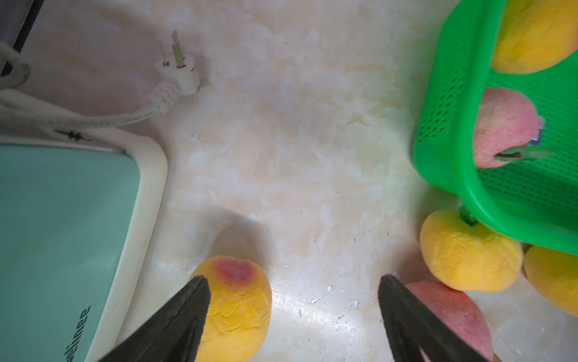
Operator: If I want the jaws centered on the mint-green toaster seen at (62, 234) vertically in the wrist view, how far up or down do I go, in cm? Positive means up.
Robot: +0.4
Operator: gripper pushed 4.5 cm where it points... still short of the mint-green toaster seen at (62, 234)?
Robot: no
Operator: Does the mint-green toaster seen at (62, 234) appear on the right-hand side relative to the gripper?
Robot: no
